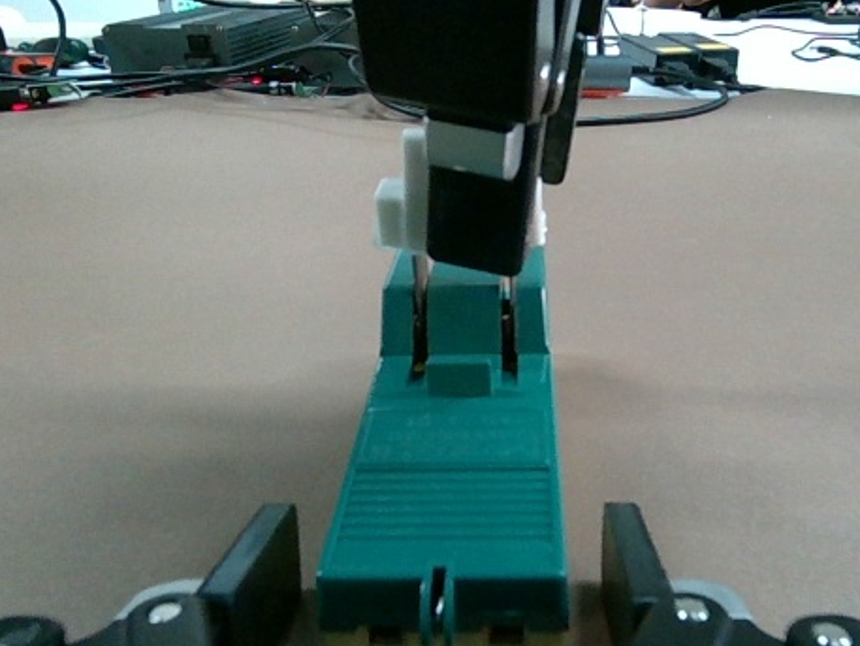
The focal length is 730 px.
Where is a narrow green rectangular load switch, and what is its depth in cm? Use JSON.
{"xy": [441, 567], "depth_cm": 12.5}
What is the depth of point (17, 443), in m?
0.20
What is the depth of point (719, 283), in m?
0.29
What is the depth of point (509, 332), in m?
0.19
